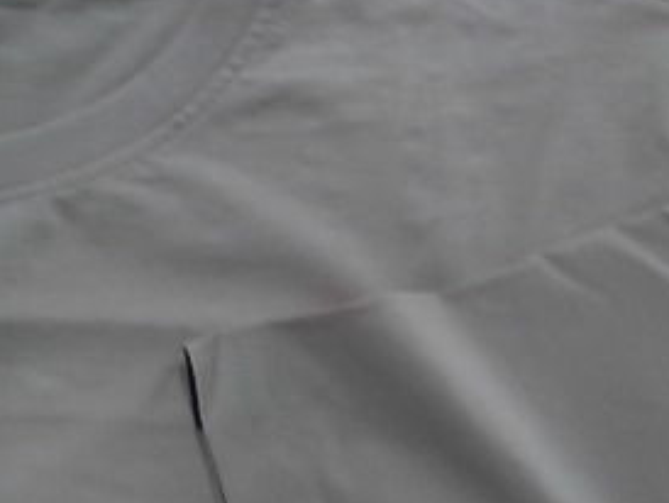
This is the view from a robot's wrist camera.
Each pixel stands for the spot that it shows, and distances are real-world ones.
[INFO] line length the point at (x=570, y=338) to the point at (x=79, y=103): 5.5 inches
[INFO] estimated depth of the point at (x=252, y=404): 10.8 inches
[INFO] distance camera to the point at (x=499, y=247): 11.1 inches
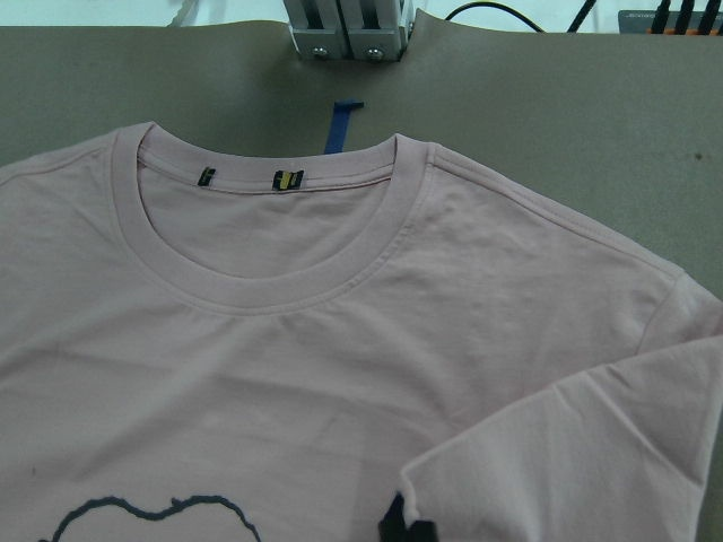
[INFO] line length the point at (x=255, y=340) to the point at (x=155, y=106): 6.8 inches
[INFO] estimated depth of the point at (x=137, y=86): 13.3 inches
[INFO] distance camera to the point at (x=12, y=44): 14.8 inches
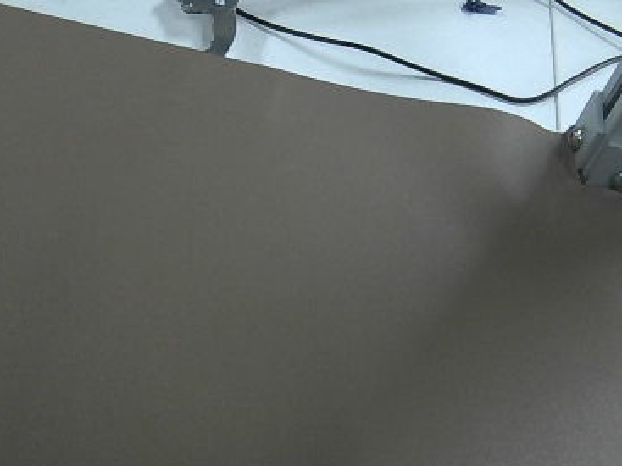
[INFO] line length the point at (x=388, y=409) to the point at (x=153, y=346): 3.0 inches
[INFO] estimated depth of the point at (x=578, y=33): 22.9 inches
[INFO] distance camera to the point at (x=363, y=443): 9.2 inches
